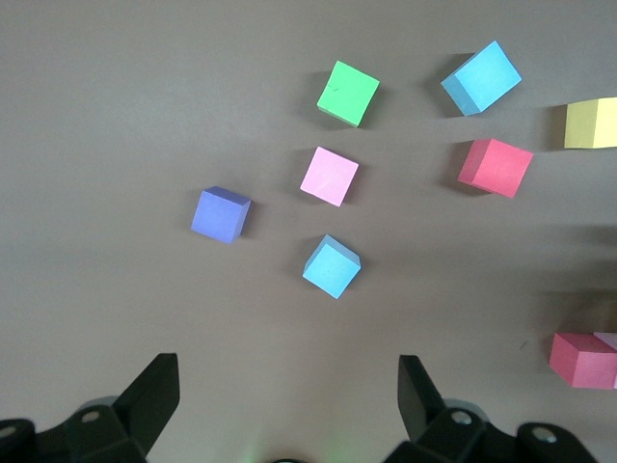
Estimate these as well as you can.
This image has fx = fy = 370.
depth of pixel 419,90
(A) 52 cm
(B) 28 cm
(A)
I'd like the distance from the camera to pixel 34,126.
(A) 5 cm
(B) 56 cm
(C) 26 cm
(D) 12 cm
(B)
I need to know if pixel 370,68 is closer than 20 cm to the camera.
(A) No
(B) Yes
(A)
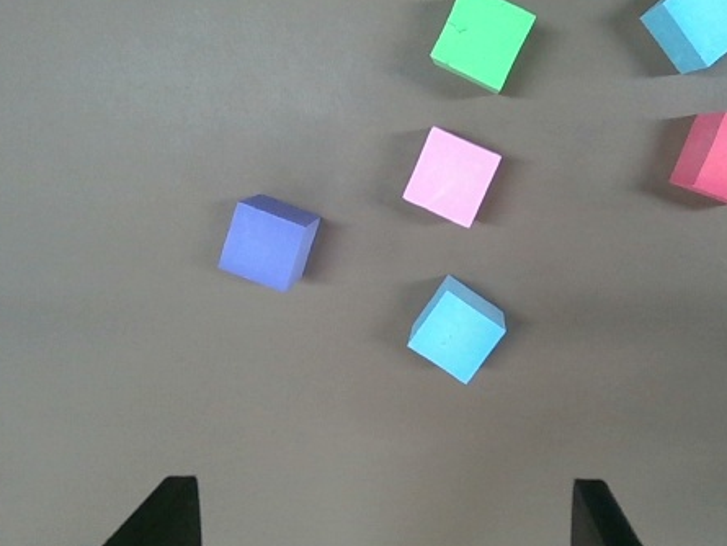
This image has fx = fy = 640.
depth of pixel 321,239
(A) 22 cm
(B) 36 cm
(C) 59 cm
(C)
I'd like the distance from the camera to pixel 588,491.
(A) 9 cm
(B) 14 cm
(B)
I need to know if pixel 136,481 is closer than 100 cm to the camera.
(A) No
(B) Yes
(B)
